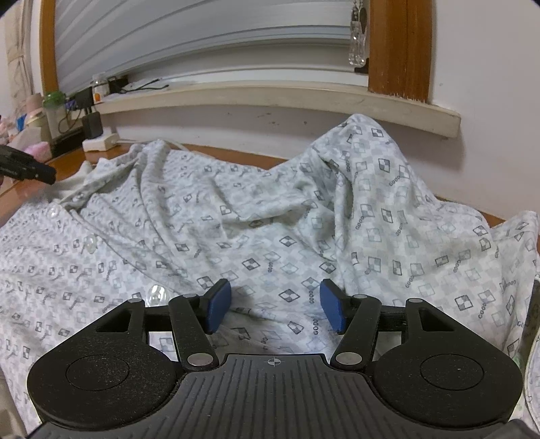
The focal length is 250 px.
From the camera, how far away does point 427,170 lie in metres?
0.27

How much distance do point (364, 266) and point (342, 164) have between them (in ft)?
0.31

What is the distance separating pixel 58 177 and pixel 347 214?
0.55 meters

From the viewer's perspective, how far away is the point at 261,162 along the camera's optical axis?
1.167 ft

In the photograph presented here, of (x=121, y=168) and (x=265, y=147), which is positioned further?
(x=265, y=147)

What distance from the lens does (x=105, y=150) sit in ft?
1.61

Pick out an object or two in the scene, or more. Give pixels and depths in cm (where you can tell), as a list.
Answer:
- window sill (270,98)
- cloth (270,230): 19.8 cm

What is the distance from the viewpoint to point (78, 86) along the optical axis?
0.67 meters

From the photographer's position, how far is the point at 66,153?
1.781ft

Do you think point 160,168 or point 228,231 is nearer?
point 228,231

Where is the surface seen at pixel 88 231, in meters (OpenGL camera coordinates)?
(-0.187, -0.008, -0.205)

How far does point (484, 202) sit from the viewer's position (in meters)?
0.24

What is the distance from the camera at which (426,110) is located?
211 mm

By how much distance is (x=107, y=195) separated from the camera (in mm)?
266

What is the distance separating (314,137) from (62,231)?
1.109 feet

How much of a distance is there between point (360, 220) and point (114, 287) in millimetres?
182

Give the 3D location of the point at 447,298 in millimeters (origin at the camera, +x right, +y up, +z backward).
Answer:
(90, -39, -105)
